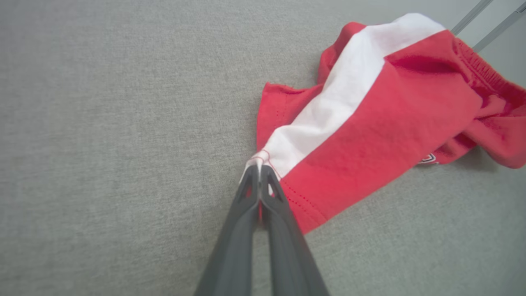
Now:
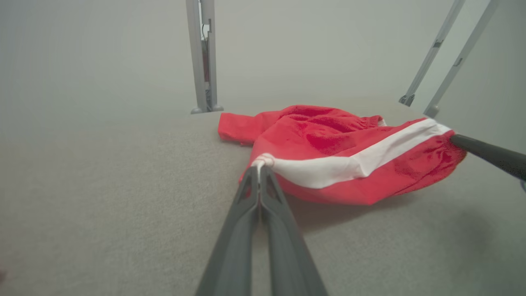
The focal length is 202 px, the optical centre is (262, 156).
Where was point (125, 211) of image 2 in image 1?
[122, 62]
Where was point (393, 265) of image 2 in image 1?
[451, 198]
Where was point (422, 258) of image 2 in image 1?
[475, 197]
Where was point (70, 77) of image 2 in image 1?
out of view
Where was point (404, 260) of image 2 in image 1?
[460, 195]
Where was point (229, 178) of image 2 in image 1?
[271, 56]
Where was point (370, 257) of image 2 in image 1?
[431, 185]
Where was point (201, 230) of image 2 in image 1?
[238, 110]
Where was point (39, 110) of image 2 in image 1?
out of view
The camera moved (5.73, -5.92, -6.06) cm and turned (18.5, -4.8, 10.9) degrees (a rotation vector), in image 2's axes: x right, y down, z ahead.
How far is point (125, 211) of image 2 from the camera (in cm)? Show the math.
Same point in image 1: (122, 62)
Lens distortion: small
With the camera's turn undone = (122, 62) rotated by (-18.5, 4.8, -10.9) degrees = (147, 158)
Shift in y = 158 - 211 = -53 px
Pixels from centre = 158 - 156 = 2 px
Depth = (focal length * move down - pixels from centre * move ahead) / shift = (202 * (-5.92) - 2 * (-6.06)) / (-53) = (-1195.84 - (-12.12)) / (-53) = -1183.72 / (-53) = 22.3 cm
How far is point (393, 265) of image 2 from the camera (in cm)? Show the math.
Same point in image 1: (451, 198)
Lens distortion: too large to triangulate
Depth by eye ~ 20.7 cm
